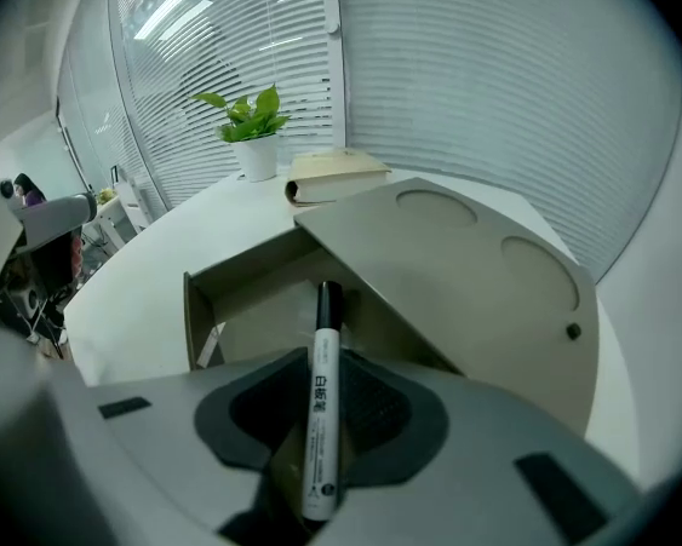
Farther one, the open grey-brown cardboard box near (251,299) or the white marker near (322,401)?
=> open grey-brown cardboard box
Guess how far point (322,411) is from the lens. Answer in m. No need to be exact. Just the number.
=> 0.09
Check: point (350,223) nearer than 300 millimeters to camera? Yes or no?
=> Yes
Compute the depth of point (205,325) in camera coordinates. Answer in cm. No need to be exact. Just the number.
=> 11
